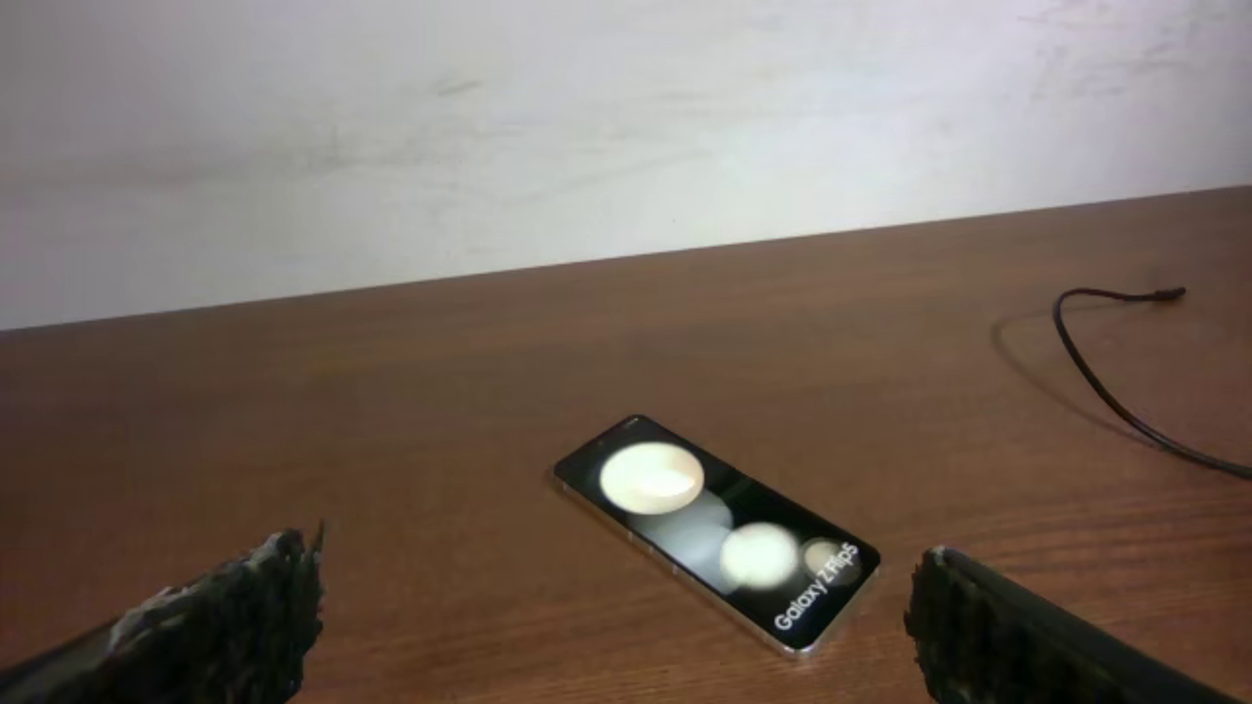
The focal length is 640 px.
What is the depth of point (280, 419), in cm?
43.3
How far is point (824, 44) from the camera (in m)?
0.56
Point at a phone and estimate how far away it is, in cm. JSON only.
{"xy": [779, 566], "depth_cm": 29.4}
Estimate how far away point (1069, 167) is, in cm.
64.2
